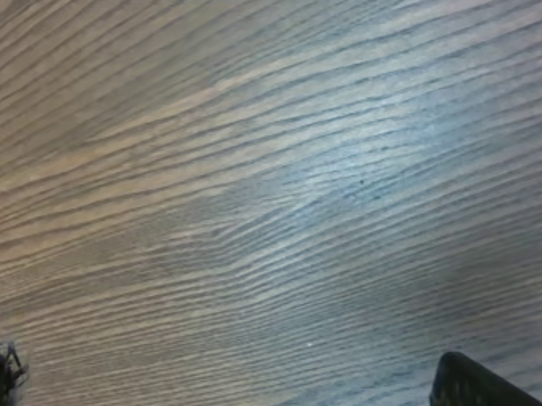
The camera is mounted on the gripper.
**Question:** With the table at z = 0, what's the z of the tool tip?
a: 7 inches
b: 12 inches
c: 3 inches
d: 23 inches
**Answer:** a: 7 inches

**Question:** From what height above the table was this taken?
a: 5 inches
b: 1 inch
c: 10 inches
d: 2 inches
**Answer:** c: 10 inches

